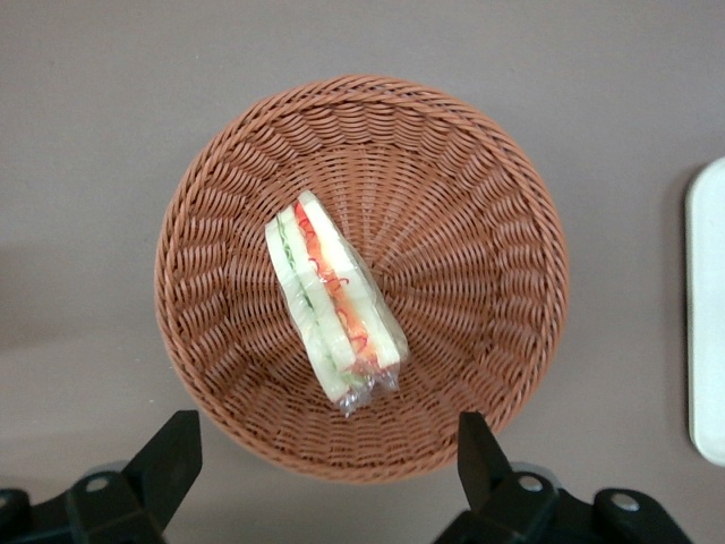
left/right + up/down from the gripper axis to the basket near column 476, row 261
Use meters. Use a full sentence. It's 0.100 meters to the right and 0.034 meters up in the gripper's frame.
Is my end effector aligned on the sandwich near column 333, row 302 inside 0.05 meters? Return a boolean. True
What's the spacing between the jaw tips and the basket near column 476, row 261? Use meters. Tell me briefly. Distance is 0.218 meters.
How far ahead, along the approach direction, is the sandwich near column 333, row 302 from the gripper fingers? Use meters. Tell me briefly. About 0.105 meters.
